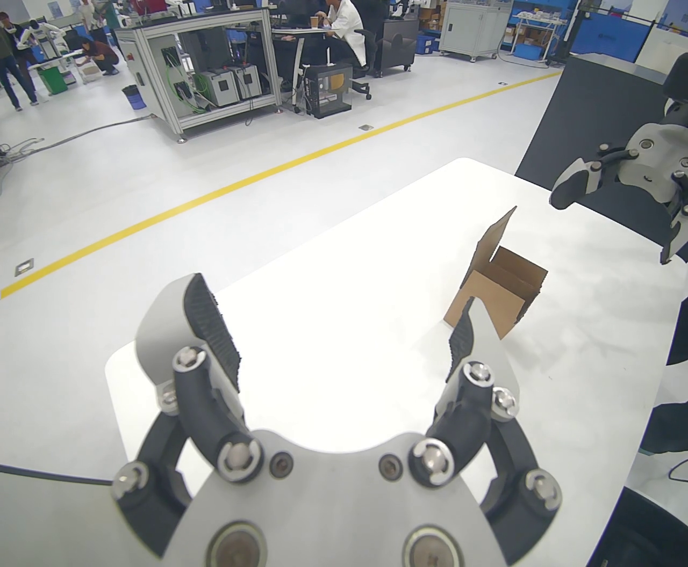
* **pixel (242,78) camera range:** 2.46 m
* **the carton near (499,290) z distance from camera:** 0.32 m
* **which farther pixel (67,283) or pixel (596,95):** Pixel (67,283)
* **depth gap pixel (495,87) vs pixel (244,266):** 2.12 m
* **pixel (54,318) behind pixel (557,293) (depth):** 0.79 m
* **the carton near (499,290) to pixel (557,293) straight line:** 0.23 m
